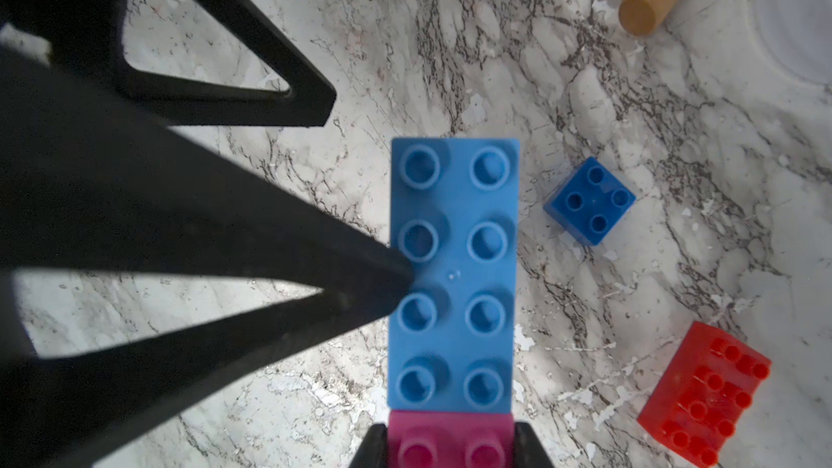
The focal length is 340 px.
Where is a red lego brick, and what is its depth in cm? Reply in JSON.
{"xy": [712, 377], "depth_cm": 17.5}
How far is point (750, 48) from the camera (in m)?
0.19
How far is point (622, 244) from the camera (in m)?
0.20
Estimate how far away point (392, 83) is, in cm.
20.0
